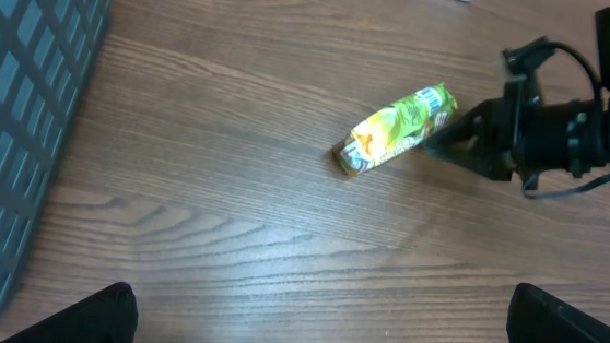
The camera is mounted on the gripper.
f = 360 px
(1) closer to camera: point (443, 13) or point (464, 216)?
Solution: Point (464, 216)
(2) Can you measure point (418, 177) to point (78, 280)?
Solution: 13.4 in
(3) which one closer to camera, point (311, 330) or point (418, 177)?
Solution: Point (311, 330)
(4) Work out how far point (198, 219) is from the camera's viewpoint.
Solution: 12.9 in
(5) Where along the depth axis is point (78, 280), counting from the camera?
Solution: 11.4 in
